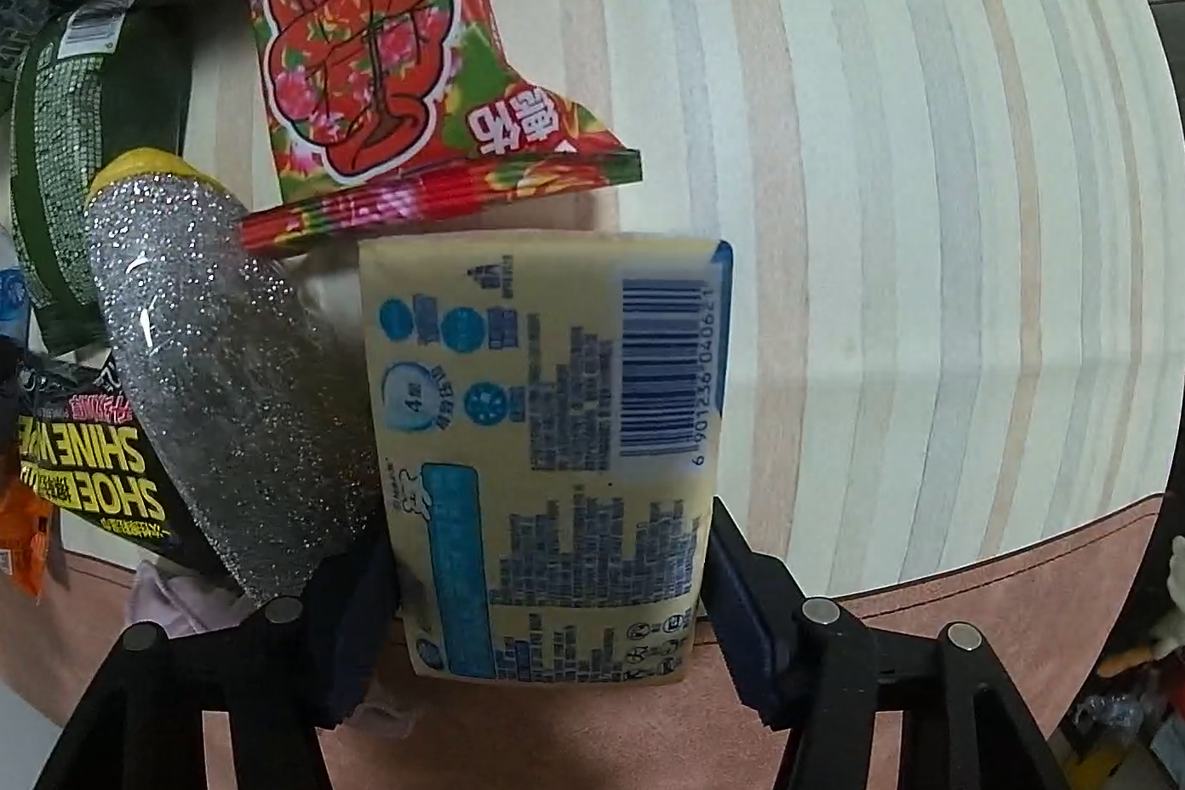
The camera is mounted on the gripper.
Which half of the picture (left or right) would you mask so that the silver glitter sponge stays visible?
right

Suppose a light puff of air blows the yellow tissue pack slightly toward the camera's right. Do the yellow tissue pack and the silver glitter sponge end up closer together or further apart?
further apart

